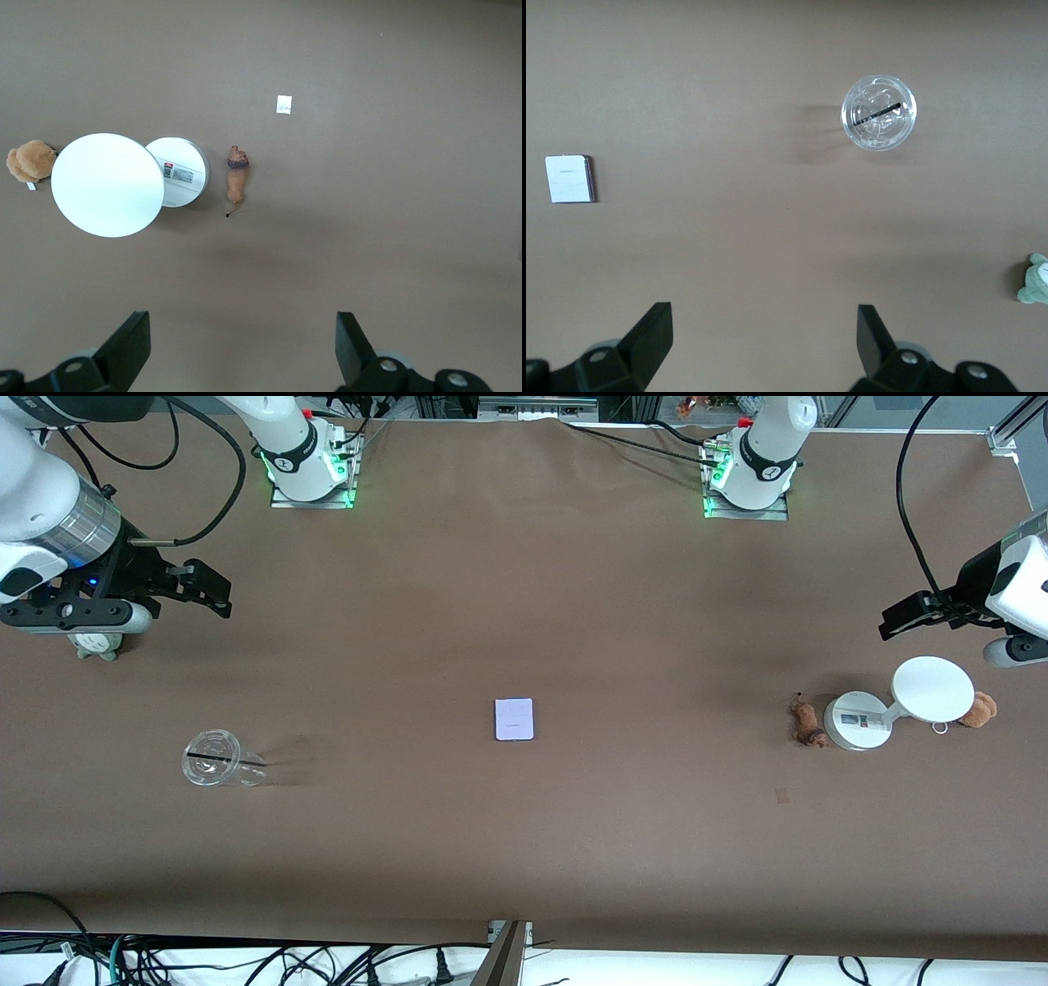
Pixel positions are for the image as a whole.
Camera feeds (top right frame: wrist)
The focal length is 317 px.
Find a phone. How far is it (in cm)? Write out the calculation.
Location: (569, 179)
Endpoints: (567, 156), (571, 202)
Size in the image = √((571 − 567)² + (202 − 156)²) = 46 px
Real size ≈ 8.5 cm
Distance = focal length × real size ÷ size in the image = 317 × 8.5 ÷ 46 = 58.6 cm
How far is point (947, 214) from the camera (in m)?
0.574
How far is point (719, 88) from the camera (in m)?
0.549
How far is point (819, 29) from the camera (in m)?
0.531
